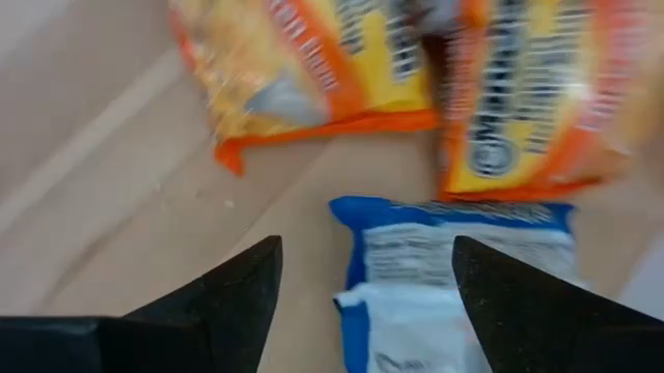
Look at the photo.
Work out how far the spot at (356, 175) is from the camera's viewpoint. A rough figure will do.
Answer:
21 centimeters
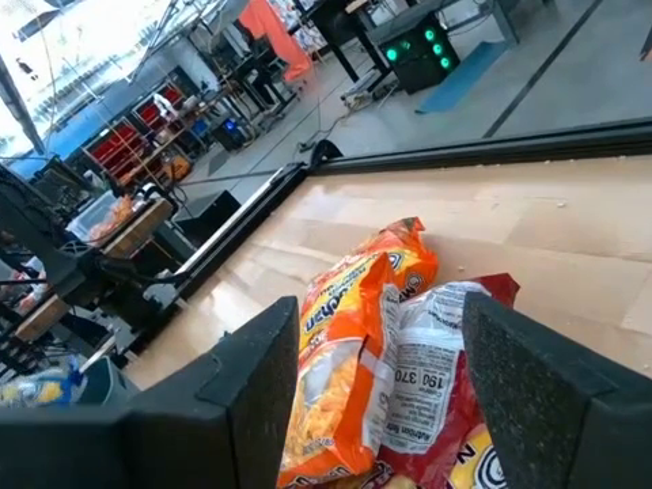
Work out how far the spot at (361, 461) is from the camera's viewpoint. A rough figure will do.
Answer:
20 centimeters
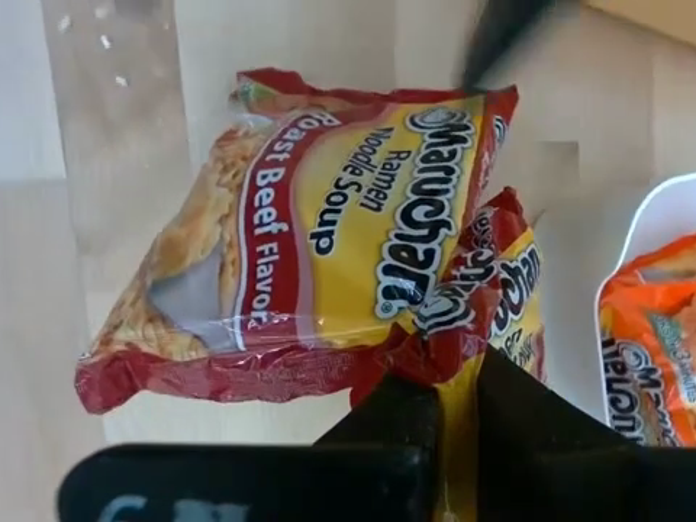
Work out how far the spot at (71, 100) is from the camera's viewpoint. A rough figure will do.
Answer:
20 centimeters
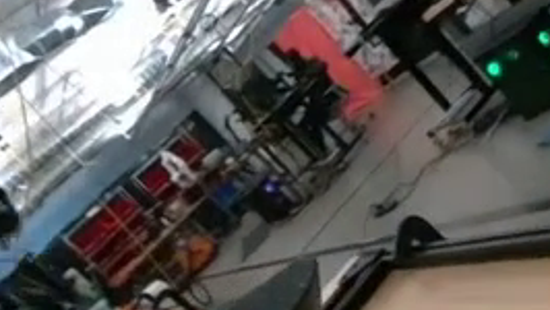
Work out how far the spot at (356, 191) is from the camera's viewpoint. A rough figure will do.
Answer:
498 centimeters
